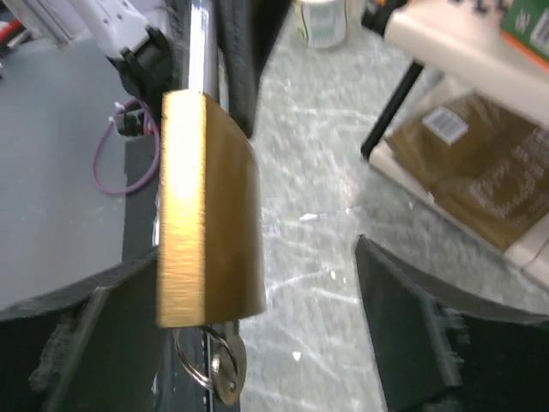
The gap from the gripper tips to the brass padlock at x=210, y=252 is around 0.079 m.
